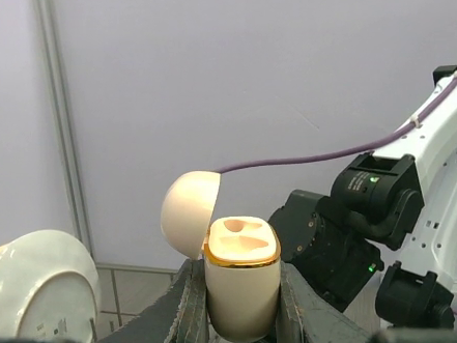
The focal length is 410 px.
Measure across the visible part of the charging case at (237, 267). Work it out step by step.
Actual size ≈ 5.9 cm
Endpoints: (187, 174), (271, 329)
Size in the image = √((271 - 187)² + (329 - 174)²) = 176 px
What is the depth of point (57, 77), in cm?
90.1
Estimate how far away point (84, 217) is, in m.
1.007
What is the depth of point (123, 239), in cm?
99.4
